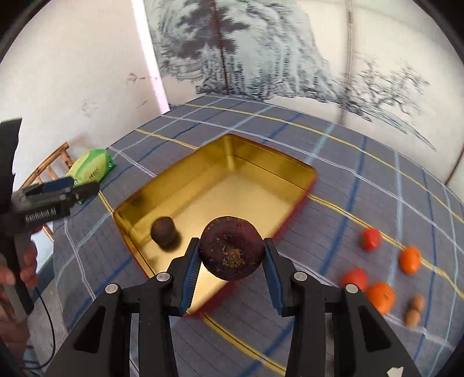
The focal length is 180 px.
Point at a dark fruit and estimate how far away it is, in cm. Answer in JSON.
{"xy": [231, 244], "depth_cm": 10.1}
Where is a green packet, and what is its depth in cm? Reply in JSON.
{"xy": [94, 164], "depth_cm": 31.5}
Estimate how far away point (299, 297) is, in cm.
6.3
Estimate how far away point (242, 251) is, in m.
0.100
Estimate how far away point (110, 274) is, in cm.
19.2
